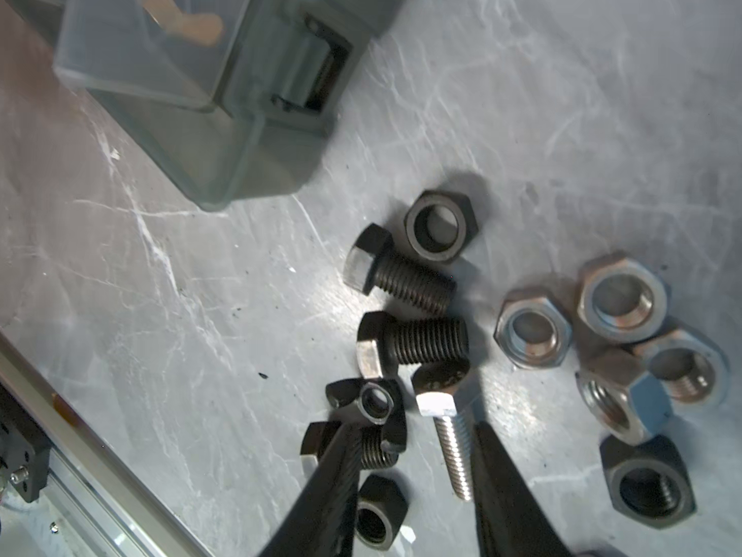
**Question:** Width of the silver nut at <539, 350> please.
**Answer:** 2.4 centimeters

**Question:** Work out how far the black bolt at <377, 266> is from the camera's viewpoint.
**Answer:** Close to 12.5 centimeters.

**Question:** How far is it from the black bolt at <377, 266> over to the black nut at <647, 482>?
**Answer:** Straight line: 11.2 centimeters.

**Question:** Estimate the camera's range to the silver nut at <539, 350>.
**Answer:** Close to 11.8 centimeters.

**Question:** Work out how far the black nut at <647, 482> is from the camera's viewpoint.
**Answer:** Around 11.1 centimeters.

